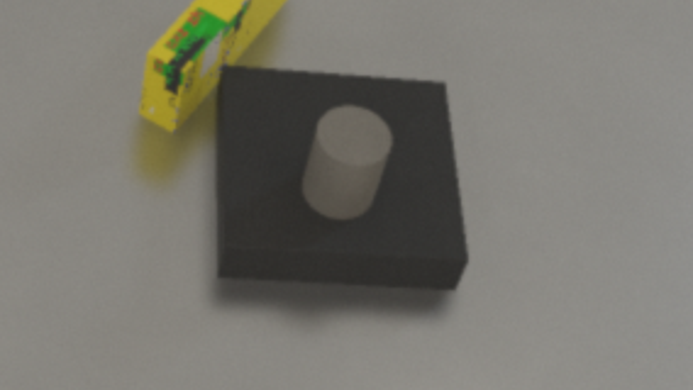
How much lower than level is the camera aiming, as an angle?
Roughly 52 degrees
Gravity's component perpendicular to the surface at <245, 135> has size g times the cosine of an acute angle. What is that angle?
Roughly 0 degrees
